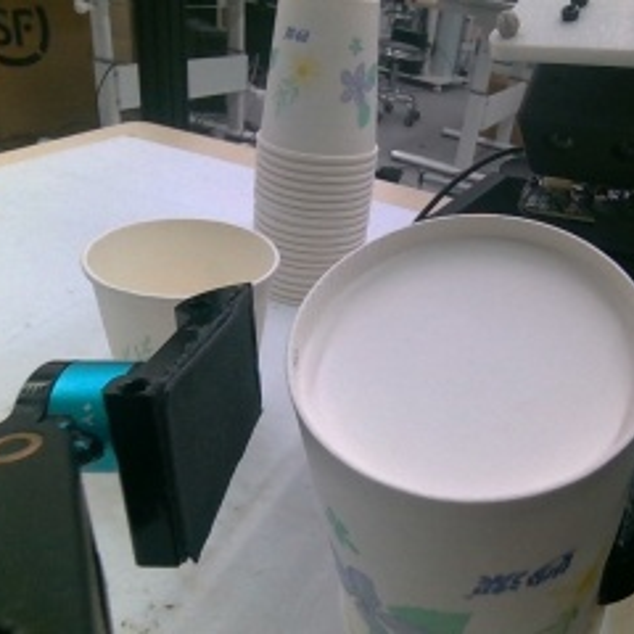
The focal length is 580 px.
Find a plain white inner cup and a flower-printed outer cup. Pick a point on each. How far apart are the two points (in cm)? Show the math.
Plain white inner cup: pixel (476, 371), depth ≈ 7.7 cm
Flower-printed outer cup: pixel (320, 99), depth ≈ 29.9 cm
Gap in the image plane ≈ 13.1 cm
Depth gap = 29.9 - 7.7 = 22.2 cm
Straight-line distance = √(gap in the image plane² + depth gap²) = √(13.1² + 22.2²) = 25.8 cm
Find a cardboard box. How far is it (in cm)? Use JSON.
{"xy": [11, 43], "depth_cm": 203.3}
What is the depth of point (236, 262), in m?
0.256
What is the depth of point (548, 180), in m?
0.170
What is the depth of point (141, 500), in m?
0.074
